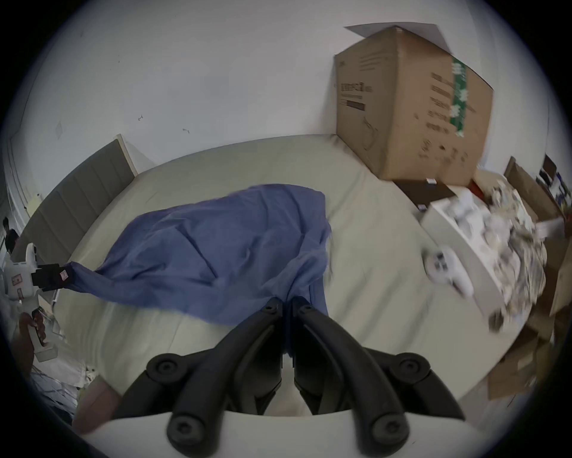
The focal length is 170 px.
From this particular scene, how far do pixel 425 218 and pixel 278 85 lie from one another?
937 mm

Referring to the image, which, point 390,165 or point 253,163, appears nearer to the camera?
point 390,165

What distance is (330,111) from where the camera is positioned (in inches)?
32.23

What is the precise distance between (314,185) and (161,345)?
1.698 feet

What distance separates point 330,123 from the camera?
0.874 m

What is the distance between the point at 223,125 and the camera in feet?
2.811

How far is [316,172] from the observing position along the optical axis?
52.7 centimetres

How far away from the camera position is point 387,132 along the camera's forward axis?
38.9cm

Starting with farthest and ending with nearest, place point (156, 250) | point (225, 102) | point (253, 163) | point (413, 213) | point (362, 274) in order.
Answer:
point (225, 102) > point (253, 163) > point (413, 213) > point (156, 250) > point (362, 274)

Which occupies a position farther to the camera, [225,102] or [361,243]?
[225,102]

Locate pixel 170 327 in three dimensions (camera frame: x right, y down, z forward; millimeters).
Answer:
(-197, 168, 214)

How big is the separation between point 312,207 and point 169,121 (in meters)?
1.126

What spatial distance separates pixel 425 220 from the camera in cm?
30.8

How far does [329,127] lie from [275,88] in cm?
40.0

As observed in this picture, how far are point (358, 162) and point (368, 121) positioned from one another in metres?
0.164

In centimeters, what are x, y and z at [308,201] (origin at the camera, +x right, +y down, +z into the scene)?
(4.8, -6.0, 35.5)

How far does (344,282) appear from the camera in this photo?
256 millimetres

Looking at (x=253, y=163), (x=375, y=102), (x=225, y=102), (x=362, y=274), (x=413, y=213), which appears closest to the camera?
(x=362, y=274)

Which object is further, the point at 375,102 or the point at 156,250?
the point at 375,102

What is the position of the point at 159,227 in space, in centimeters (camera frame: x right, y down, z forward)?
(-30.1, -0.3, 33.2)

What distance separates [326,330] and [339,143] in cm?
87.0

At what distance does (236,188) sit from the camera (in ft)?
1.634

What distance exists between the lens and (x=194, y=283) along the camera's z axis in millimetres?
242
